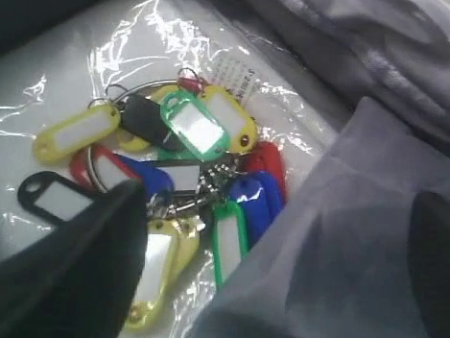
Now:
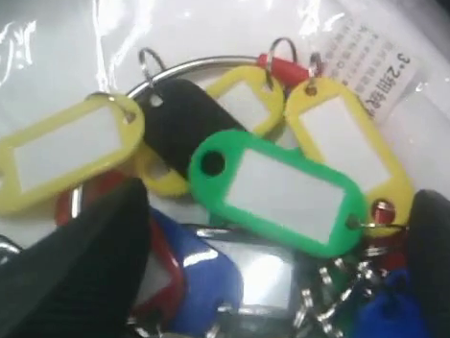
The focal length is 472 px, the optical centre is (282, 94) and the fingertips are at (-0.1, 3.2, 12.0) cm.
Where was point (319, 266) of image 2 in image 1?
[209, 169]
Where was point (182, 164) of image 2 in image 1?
[142, 133]
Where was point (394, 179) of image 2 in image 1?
[250, 129]
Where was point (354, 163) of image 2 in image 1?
[230, 124]
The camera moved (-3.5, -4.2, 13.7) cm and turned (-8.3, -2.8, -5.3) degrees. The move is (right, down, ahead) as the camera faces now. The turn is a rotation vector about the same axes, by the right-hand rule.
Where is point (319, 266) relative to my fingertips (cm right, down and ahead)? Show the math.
Match in image 1: (209, 169)
Lens distortion: small
Without the rotation = (209, 169) rotated by (8.3, 2.8, 5.3) degrees = (230, 94)
Parallax in y = 94 − 266 = -172 px
Pixels from centre = 94 − 94 = 0 px
Depth = (focal length × move down − pixels from centre × move ahead) / parallax = (472 × (-4.2) − 0 × 13.7) / (-172) = (-1982.4 − 0) / (-172) = -1982.4 / (-172) = 11.5 cm
Right of the camera = (x − centre x) × depth / focal length = (319 − 282) × 11.5 / 472 = 0.9 cm
Down from the camera = (y − centre y) × depth / focal length = (266 − 94) × 11.5 / 472 = 4.2 cm
From the fingertips = (right, down, depth) − fingertips = (0.9, 4.2, 11.5) − (-0.1, 3.2, 12.0) = (1.0, 1.0, -0.5) cm
Between the fingers? yes
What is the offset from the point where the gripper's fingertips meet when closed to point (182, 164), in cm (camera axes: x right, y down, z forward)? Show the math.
Match in image 1: (142, 133)
Lens distortion: small
Without the rotation = (142, 133) rotated by (8.3, 2.8, 5.3) degrees = (167, 53)
Parallax in y = 53 − 164 = -111 px
Pixels from centre = 53 − 94 = -41 px
Depth = (focal length × move down − pixels from centre × move ahead) / parallax = (472 × (-4.2) − (-41) × 13.7) / (-111) = (-1982.4 − (-561.7)) / (-111) = -1420.7 / (-111) = 12.8 cm
Right of the camera = (x − centre x) × depth / focal length = (182 − 282) × 12.8 / 472 = -2.7 cm
Down from the camera = (y − centre y) × depth / focal length = (164 − 94) × 12.8 / 472 = 1.9 cm
From the fingertips = (right, down, depth) − fingertips = (-2.7, 1.9, 12.8) − (-0.1, 3.2, 12.0) = (-2.6, -1.3, 0.8) cm
Between the fingers? maybe
